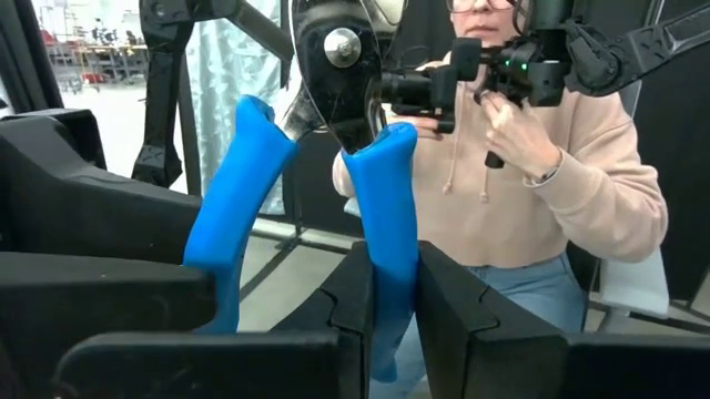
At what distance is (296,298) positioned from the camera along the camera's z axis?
192.6cm

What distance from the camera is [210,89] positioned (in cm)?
224.5

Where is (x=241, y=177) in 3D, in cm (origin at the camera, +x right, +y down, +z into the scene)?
(-2.8, -0.6, 8.7)

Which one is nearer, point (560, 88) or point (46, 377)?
point (46, 377)

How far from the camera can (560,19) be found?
17.57 inches

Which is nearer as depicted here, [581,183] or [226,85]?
[581,183]

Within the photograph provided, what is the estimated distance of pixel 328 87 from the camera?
0.084 metres

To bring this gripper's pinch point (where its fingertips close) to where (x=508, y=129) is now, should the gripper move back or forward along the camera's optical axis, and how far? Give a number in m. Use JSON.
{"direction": "forward", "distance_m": 0.430}

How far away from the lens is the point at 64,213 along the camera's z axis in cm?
11.3

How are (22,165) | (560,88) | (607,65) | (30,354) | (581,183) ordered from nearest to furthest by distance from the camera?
(30,354)
(22,165)
(607,65)
(560,88)
(581,183)

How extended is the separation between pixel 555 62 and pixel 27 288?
548 mm

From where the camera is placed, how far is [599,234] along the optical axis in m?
0.599

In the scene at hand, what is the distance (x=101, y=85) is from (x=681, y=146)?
15.356 ft

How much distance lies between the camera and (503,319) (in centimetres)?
6.2

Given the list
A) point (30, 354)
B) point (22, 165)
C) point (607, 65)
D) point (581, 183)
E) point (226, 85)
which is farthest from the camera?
point (226, 85)

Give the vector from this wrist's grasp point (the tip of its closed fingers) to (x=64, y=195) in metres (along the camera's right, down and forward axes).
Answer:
(-0.102, -0.021, 0.002)

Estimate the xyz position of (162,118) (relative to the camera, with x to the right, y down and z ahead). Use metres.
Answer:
(-0.315, -0.136, 0.577)

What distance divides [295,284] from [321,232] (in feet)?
2.151

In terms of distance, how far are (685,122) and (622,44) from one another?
4.761 ft

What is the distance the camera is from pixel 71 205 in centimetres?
11.3

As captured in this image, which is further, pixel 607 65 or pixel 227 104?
pixel 227 104

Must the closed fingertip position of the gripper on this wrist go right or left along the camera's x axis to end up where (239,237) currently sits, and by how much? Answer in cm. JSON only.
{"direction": "left", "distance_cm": 4.0}

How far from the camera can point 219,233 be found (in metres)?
0.091

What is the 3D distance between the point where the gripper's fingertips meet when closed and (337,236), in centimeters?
251.0

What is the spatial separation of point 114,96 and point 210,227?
4.503 m

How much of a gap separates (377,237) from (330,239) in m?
2.489

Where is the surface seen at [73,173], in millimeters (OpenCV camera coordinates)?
(-91, -9, 114)
